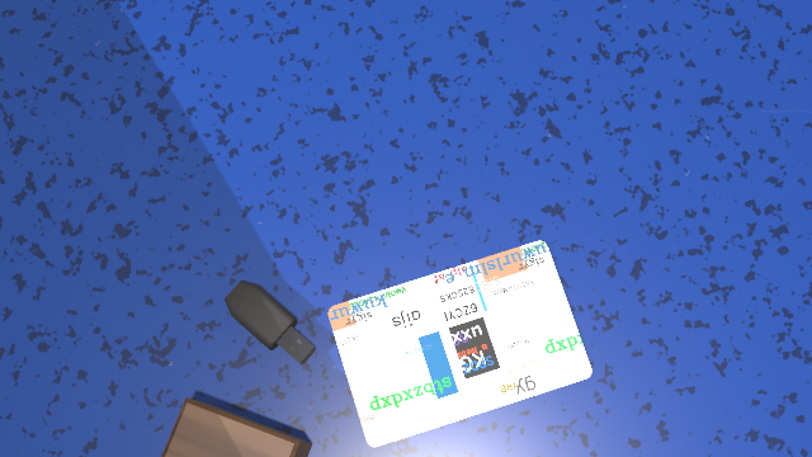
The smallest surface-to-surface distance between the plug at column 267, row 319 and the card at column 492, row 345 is 0.8 cm.
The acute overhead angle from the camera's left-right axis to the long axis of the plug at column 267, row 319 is 41 deg.
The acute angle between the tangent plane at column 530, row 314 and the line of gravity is 90 deg.
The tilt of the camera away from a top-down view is 13 deg.
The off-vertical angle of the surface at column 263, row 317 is 90 deg.
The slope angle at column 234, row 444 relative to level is 0 deg.
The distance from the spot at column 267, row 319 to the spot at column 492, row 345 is 8.3 cm.
